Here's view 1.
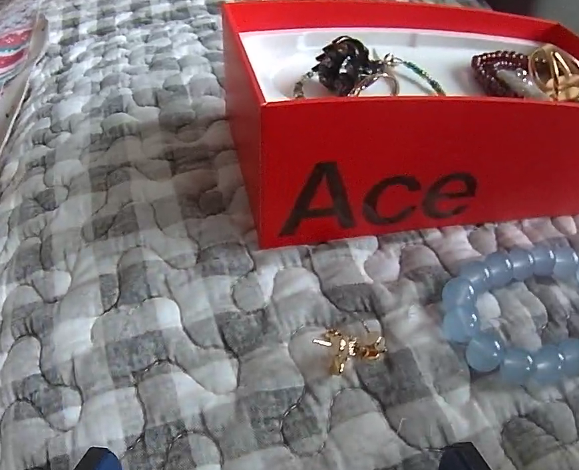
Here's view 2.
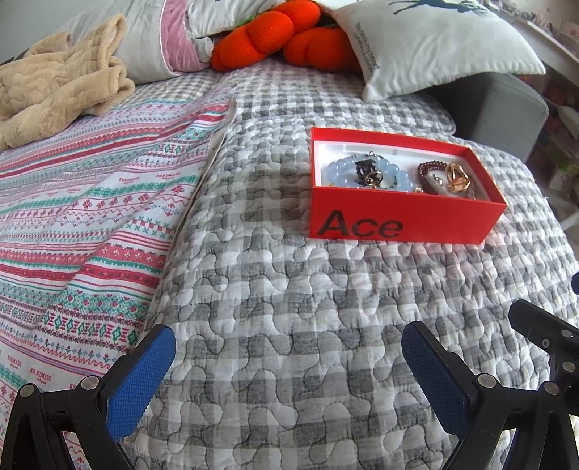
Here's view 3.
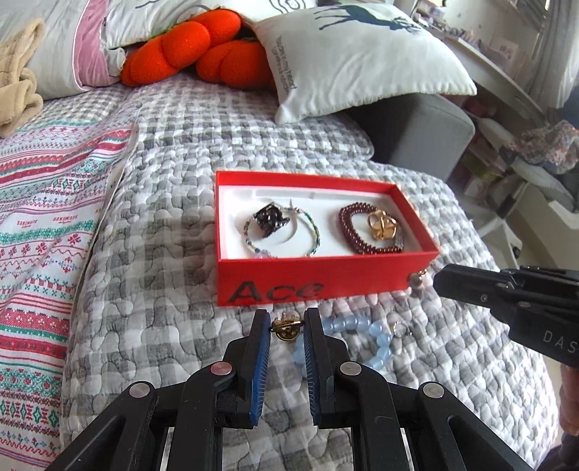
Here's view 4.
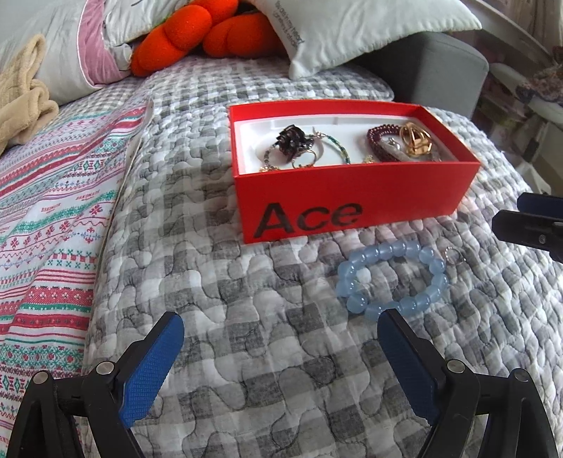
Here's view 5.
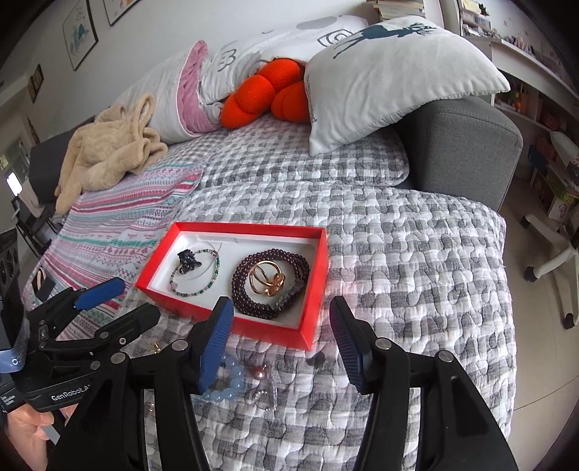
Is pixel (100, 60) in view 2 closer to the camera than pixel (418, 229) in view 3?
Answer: No.
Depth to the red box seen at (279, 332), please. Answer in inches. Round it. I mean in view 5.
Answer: 6
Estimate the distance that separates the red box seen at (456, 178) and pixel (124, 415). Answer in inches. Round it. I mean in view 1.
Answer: 5
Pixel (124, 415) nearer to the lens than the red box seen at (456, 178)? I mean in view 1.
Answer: Yes.
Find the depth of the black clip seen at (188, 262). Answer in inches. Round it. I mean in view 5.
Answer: 8
